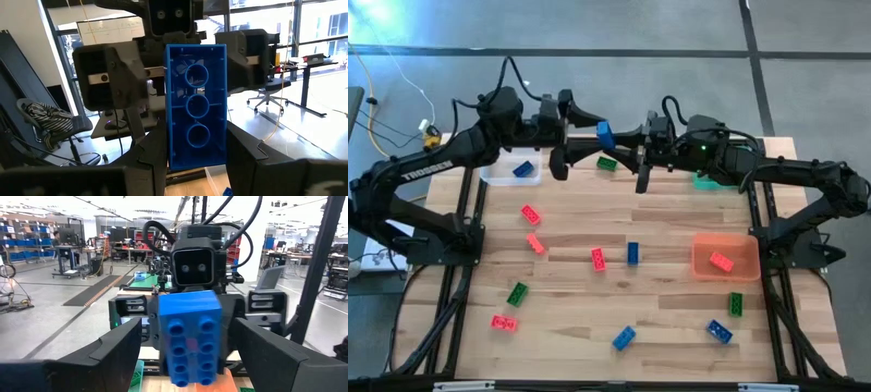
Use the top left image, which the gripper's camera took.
Looking at the block near [197, 103], how wide is it?
(A) 1.9 centimetres
(B) 1.1 centimetres
(C) 3.2 centimetres
(D) 5.3 centimetres
Answer: C
How long is it, the block near [197, 103]?
(A) 6.2 centimetres
(B) 4.3 centimetres
(C) 3.0 centimetres
(D) 2.1 centimetres
Answer: A
